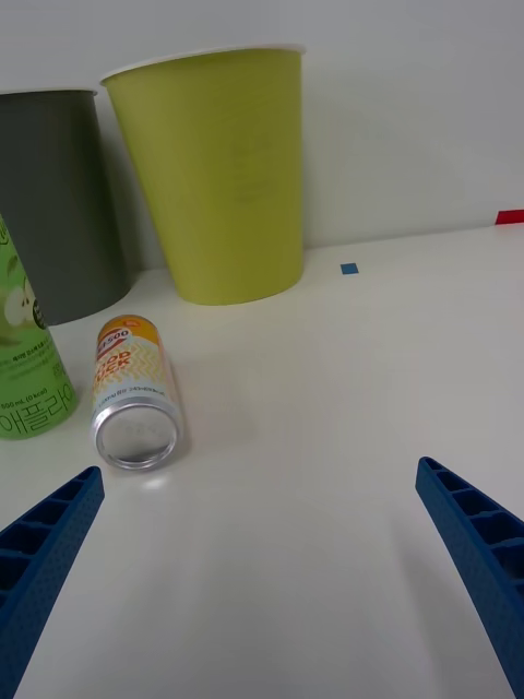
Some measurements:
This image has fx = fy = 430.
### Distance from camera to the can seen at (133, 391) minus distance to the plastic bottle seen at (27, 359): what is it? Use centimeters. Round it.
-4

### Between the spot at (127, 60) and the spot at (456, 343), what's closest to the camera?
spot at (456, 343)

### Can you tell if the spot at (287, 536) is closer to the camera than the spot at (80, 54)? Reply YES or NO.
YES.

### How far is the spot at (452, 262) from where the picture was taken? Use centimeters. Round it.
49

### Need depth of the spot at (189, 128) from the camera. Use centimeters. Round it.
38

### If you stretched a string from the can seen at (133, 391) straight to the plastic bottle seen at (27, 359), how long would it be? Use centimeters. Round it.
10

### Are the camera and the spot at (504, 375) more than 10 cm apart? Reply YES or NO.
YES.

